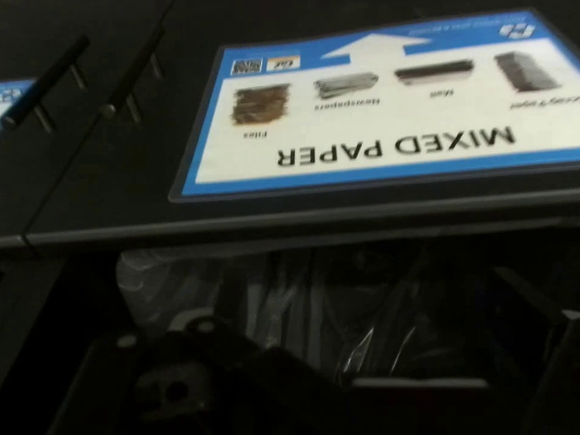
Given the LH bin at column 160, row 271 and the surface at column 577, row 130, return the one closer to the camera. The surface at column 577, row 130.
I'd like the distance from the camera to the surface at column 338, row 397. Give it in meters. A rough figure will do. 0.08 meters.
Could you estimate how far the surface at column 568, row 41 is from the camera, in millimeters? 355 millimeters.
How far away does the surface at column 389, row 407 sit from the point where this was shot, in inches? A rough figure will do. 4 inches.
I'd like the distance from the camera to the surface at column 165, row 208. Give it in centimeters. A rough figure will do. 27 centimeters.
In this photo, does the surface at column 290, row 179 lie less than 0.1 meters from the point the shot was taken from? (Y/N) N.
